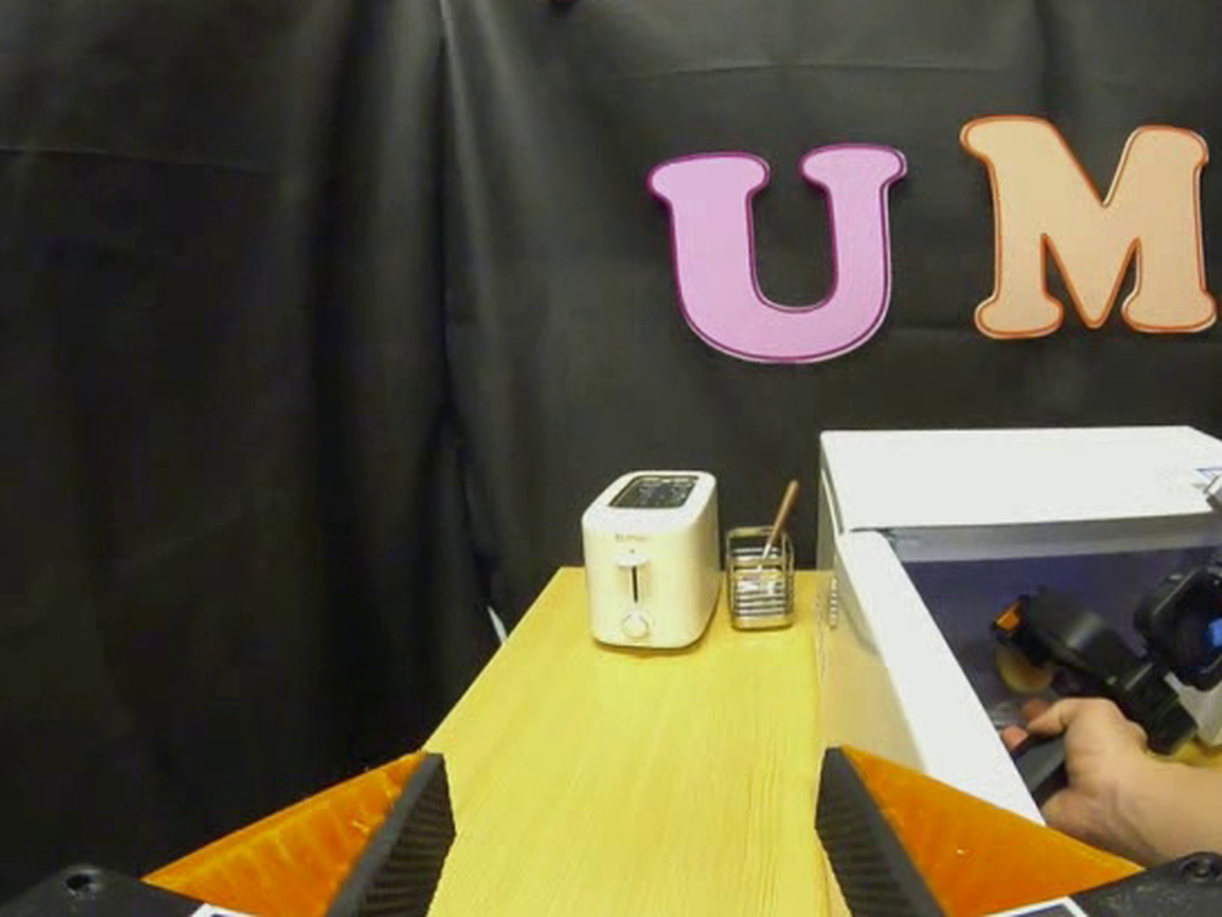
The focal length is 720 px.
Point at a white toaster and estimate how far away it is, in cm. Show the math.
Location: (649, 519)
Opposite edges: (584, 560), (716, 560)
Size in the image = 716 - 584 = 132 px
True size ≈ 13.0 cm
Depth = focal length * true size / size in the image = 720 * 13.0 / 132 = 70.9 cm
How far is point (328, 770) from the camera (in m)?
0.660
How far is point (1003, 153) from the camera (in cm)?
70.2
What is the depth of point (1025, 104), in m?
0.681
